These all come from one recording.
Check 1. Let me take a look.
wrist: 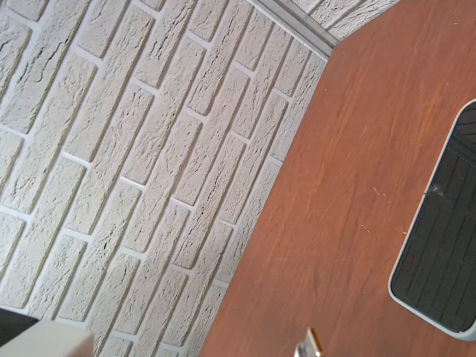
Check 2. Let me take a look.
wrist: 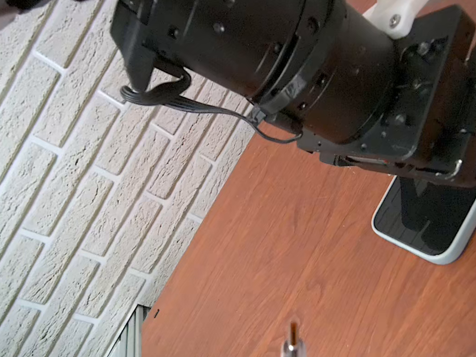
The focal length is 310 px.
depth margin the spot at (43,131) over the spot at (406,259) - 38.4 cm
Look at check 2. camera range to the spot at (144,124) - 61.6 cm
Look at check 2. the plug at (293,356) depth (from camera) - 7.5 cm
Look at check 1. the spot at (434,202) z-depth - 20.5 cm
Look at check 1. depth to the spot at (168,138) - 61.8 cm
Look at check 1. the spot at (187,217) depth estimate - 63.3 cm
